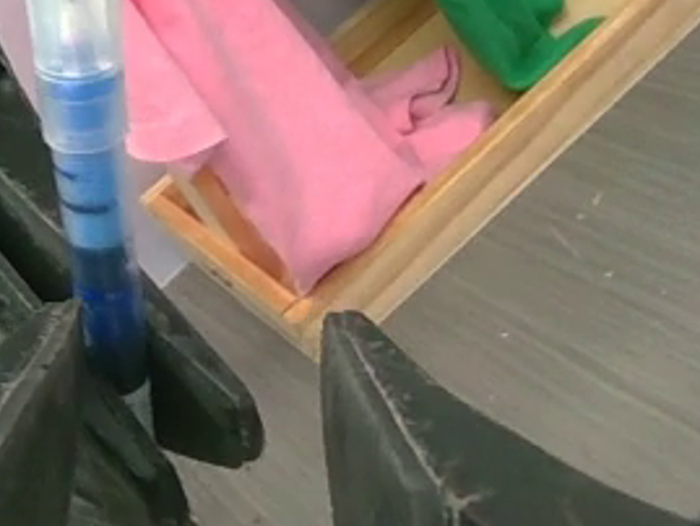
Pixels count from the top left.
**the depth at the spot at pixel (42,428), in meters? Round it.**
roughly 0.12 m

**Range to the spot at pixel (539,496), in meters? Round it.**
roughly 0.08 m

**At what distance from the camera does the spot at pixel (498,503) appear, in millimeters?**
roughly 80 mm

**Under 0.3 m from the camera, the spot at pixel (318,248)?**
no

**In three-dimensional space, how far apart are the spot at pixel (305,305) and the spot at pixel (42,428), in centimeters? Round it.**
roughly 54 cm

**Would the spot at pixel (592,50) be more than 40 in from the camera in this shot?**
no

